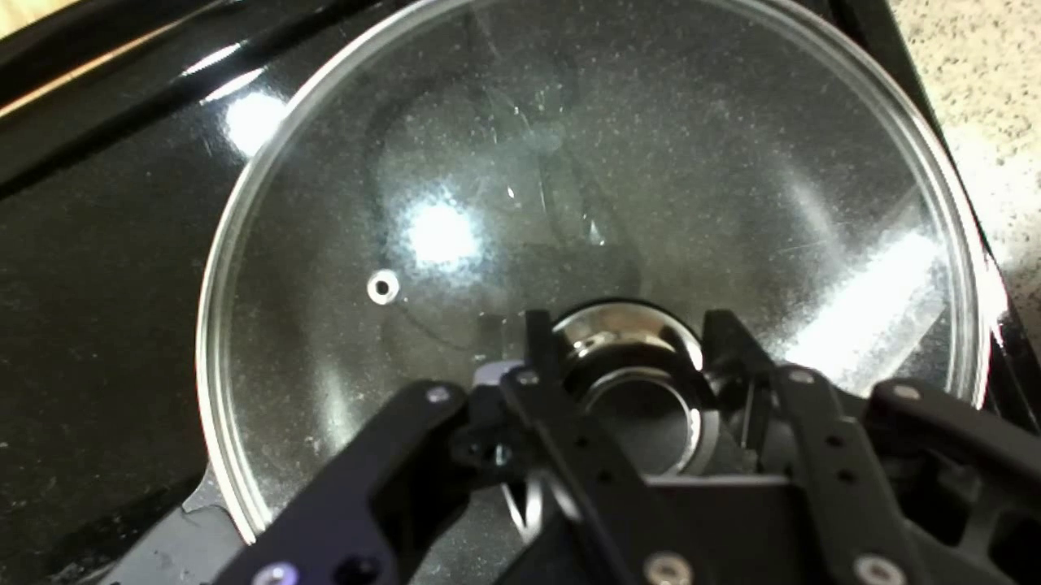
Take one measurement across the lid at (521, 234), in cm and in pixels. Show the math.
Actual span ~ 26.9 cm
Edge pixels: (203, 295), (942, 155)
Apparent span = sqrt((942 - 203)**2 + (295 - 155)**2) = 752 px
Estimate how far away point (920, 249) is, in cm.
22.5
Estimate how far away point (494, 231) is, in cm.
25.2
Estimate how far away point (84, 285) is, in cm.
25.8
